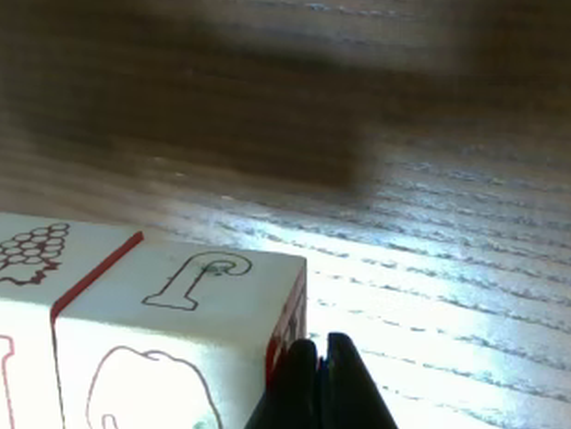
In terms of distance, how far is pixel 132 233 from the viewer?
106mm

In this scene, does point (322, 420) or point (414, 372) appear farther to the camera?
point (414, 372)

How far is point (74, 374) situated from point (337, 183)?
0.073 meters

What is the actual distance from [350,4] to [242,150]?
4.2cm

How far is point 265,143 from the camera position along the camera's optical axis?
141mm

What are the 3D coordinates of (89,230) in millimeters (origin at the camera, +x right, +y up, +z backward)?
(-34, -3, -107)

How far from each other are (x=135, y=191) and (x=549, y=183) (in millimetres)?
100

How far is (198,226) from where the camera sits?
0.154 m

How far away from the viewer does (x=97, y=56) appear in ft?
0.487

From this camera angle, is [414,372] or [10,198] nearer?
[414,372]

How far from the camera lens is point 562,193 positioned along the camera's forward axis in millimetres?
124

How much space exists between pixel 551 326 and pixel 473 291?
0.018 meters

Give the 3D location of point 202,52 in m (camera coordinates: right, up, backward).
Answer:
(-0.019, 0.038, -0.139)

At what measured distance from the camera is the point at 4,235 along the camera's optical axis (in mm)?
105

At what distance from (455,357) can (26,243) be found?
0.320 ft

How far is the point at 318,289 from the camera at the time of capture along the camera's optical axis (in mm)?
149

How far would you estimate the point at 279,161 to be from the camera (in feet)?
0.465

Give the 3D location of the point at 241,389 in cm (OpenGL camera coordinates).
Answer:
(-0.6, -2.3, -8.2)

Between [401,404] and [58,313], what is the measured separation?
0.096 meters

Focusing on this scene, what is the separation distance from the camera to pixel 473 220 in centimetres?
13.2

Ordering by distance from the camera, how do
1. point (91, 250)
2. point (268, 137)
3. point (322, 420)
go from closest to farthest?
point (322, 420), point (91, 250), point (268, 137)

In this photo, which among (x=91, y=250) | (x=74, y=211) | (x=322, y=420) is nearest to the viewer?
(x=322, y=420)

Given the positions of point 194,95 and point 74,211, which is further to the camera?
point 74,211
